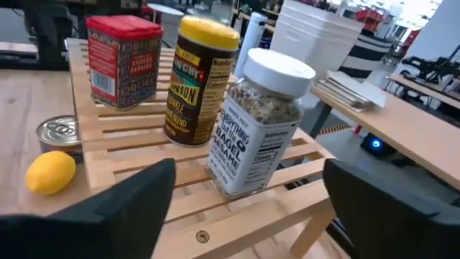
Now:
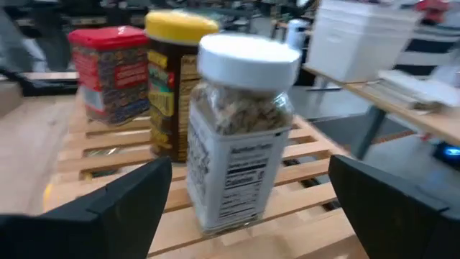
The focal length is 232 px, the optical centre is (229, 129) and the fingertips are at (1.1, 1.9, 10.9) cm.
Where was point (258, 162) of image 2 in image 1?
[277, 144]
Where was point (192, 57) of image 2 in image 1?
[219, 59]
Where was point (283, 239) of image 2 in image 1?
[281, 202]
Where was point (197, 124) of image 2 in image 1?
[235, 114]
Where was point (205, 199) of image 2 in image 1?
[236, 171]
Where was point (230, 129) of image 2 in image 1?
[268, 120]
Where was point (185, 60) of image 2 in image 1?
[214, 62]
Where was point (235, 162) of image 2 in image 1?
[265, 144]
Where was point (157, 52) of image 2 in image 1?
[191, 52]
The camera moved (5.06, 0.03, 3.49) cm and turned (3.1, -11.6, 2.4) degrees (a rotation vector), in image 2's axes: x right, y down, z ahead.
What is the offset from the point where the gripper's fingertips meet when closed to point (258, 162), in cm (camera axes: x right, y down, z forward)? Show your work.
Match in image 1: (277, 144)
Lens distortion: small
Corrected for the turn = (277, 144) rotated by (-3.1, 11.6, -2.4) degrees = (330, 155)
Disparity in x = 330 - 258 = 72 px
Pixels from centre = 330 - 229 = 101 px
Depth = (focal length * move right - pixels from centre * move ahead) / disparity = (232 * 5.06 - 101 * 3.49) / 72 = (1173.92 - 352.49) / 72 = 821.43 / 72 = 11.4 cm
Right of the camera = (x - centre x) * depth / focal length = (258 - 229) * 11.4 / 232 = 1.4 cm
Down from the camera = (y - centre y) * depth / focal length = (162 - 129) * 11.4 / 232 = 1.6 cm
From the fingertips = (right, down, depth) - fingertips = (1.4, 1.6, 11.4) - (1.1, 1.9, 10.9) = (0.3, -0.3, 0.5) cm
Between the fingers? maybe
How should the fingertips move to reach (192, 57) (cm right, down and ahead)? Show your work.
Match in image 1: (219, 59)
Lens distortion: small
Corrected for the turn = (219, 59) rotated by (-3.1, 11.6, -2.4) degrees = (263, 71)
Disparity in x = 263 - 192 = 71 px
Pixels from centre = 263 - 229 = 34 px
Depth = (focal length * move right - pixels from centre * move ahead) / disparity = (232 * 5.06 - 34 * 3.49) / 71 = (1173.92 - 118.66) / 71 = 1055.26 / 71 = 14.9 cm
Right of the camera = (x - centre x) * depth / focal length = (192 - 229) * 14.9 / 232 = -2.4 cm
Down from the camera = (y - centre y) * depth / focal length = (57 - 129) * 14.9 / 232 = -4.6 cm
From the fingertips = (right, down, depth) - fingertips = (-2.4, -4.6, 14.9) - (1.1, 1.9, 10.9) = (-3.5, -6.5, 4.0) cm
Between the fingers? no
